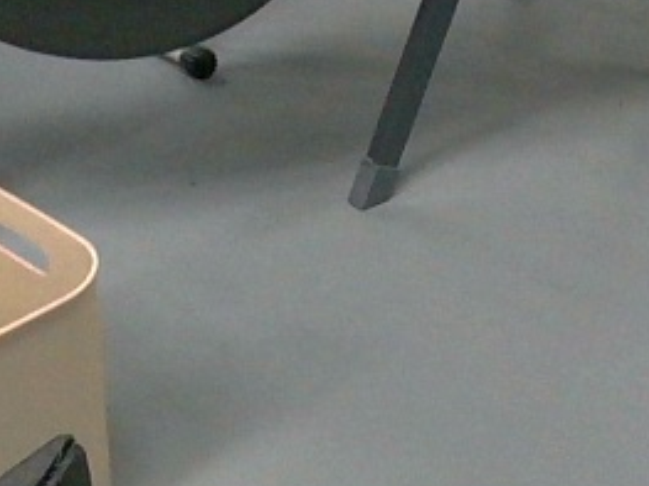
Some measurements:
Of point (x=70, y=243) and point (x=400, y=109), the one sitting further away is point (x=400, y=109).
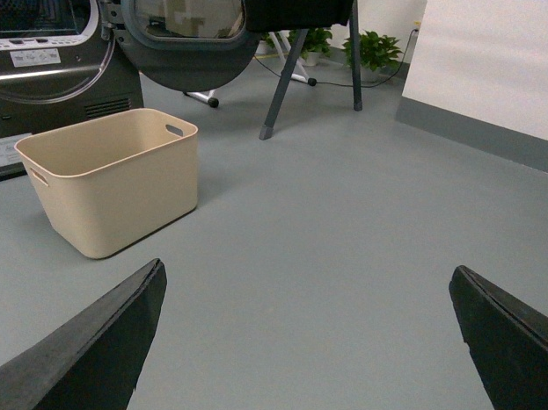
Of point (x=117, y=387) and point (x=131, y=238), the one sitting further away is point (x=131, y=238).
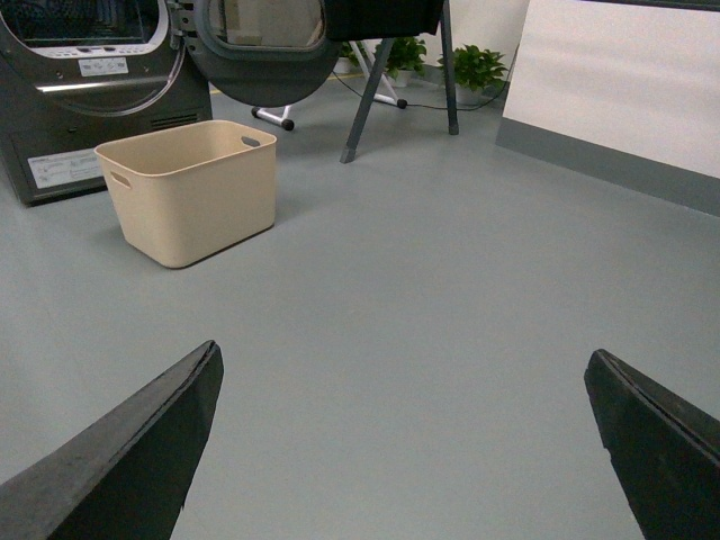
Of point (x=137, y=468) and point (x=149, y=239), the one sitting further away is point (x=149, y=239).
